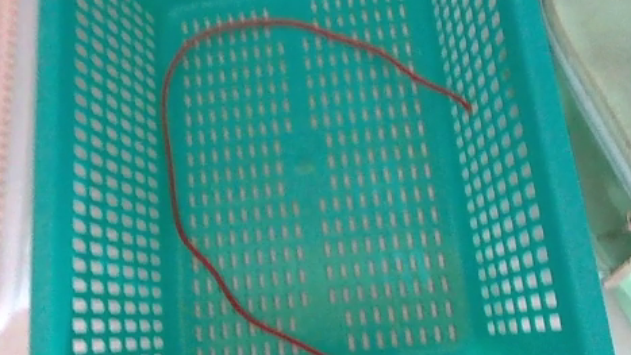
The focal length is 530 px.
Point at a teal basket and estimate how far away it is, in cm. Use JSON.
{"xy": [403, 231], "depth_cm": 34.5}
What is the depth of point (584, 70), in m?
0.266
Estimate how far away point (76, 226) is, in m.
0.282
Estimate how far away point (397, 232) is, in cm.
34.6
